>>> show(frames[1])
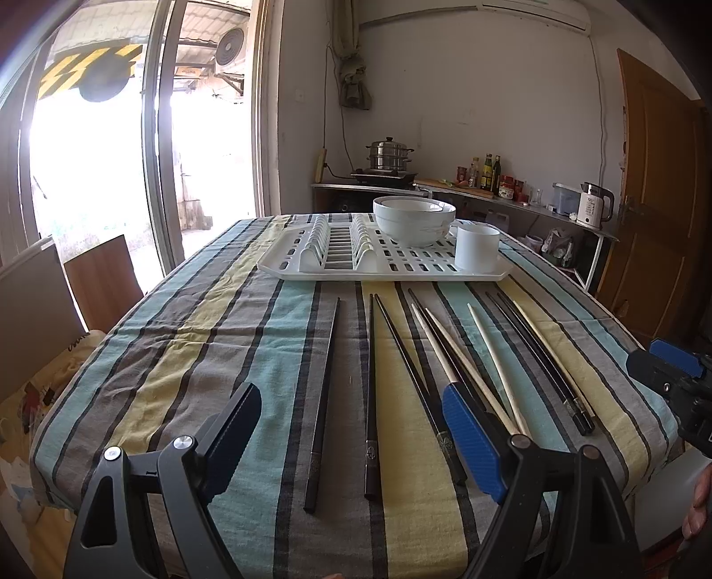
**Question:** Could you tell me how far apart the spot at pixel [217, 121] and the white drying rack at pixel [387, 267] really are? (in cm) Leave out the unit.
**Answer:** 282.7

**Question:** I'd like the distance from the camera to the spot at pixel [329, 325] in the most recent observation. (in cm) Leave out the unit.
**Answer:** 27.8

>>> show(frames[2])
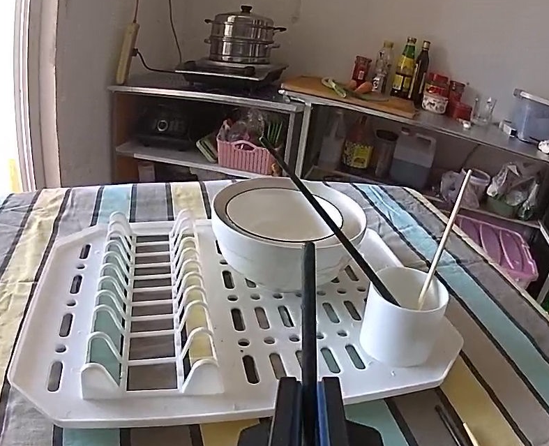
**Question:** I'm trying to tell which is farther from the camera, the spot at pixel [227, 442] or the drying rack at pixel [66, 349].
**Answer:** drying rack at pixel [66, 349]

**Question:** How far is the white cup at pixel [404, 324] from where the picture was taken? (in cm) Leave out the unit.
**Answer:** 32.0

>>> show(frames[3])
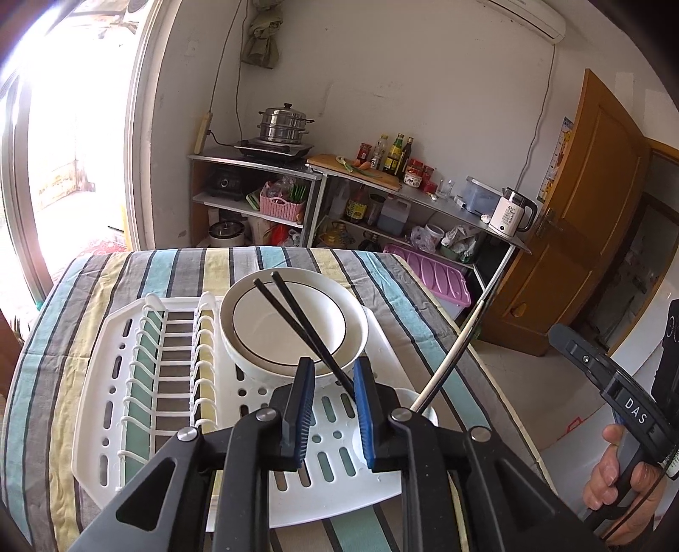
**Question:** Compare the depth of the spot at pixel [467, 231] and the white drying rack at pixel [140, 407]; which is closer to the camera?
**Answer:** white drying rack at pixel [140, 407]

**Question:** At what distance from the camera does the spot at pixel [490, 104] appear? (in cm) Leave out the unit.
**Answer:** 101.8

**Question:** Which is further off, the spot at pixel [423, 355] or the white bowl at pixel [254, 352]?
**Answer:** spot at pixel [423, 355]

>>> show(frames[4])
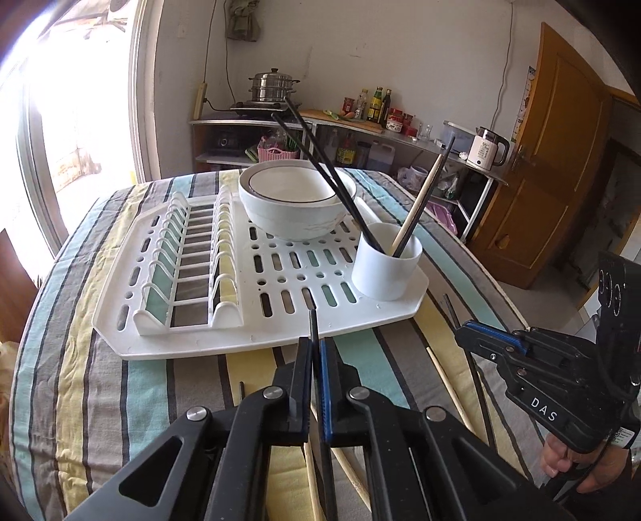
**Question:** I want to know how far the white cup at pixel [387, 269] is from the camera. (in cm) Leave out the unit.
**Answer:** 23.6

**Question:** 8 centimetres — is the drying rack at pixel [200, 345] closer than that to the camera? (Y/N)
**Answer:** N

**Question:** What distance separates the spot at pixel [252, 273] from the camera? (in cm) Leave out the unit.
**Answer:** 27.5

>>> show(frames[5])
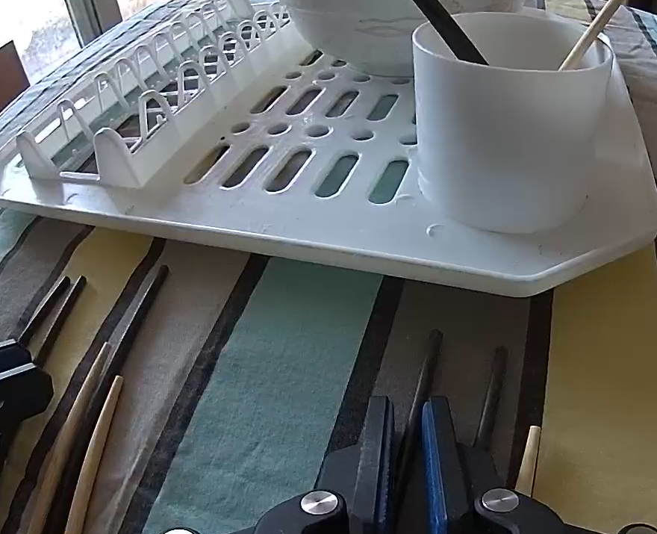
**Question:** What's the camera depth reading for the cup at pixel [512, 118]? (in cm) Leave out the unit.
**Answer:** 11.9

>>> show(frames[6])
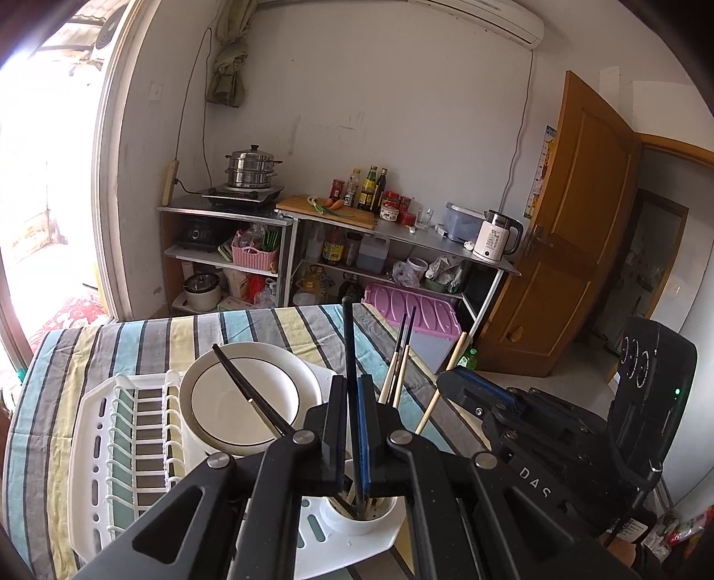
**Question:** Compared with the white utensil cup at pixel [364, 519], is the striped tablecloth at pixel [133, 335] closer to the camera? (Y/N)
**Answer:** N

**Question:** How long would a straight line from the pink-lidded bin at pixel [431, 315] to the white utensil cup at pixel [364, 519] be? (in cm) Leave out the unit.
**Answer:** 132.7

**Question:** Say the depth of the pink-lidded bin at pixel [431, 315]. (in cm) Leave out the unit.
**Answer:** 144.1

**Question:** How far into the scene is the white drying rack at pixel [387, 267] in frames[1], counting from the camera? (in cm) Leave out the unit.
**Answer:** 39.1

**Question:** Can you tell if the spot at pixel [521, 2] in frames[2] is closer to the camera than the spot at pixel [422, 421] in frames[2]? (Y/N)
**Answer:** N

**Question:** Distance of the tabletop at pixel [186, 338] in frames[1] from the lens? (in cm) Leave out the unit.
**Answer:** 24.9

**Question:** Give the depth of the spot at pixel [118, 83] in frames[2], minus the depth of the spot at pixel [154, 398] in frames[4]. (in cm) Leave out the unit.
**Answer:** 132.2

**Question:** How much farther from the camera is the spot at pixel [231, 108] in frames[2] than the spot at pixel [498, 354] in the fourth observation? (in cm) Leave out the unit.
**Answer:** 148.9

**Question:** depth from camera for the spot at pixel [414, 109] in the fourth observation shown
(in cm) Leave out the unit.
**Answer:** 121.5

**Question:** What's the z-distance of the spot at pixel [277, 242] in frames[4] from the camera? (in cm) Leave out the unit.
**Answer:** 32.3

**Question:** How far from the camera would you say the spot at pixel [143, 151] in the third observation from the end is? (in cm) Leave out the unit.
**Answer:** 92.9

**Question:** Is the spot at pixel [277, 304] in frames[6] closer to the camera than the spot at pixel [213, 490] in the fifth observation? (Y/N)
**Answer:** N

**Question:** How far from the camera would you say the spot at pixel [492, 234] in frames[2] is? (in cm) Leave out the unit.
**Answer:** 152.7

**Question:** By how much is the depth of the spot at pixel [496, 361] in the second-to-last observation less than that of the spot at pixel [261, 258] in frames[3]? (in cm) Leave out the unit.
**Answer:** 32.0

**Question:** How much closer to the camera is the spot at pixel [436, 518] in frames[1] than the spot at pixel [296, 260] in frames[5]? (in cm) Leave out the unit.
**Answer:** 5.5

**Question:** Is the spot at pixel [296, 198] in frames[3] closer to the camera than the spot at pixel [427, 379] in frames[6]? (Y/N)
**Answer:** N

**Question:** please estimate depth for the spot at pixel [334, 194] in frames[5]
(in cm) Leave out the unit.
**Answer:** 18.1

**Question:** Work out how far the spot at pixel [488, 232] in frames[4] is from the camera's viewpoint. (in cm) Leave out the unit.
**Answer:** 131.2

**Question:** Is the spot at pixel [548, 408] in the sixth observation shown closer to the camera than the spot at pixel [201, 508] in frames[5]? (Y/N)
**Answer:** N

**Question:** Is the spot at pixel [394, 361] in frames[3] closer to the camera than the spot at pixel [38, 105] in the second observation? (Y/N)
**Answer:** Y

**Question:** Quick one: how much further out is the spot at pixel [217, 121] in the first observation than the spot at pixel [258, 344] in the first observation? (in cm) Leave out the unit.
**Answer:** 175.2

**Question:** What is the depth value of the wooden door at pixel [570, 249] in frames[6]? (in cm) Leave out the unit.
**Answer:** 118.0

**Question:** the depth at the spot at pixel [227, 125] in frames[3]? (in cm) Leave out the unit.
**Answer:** 121.1

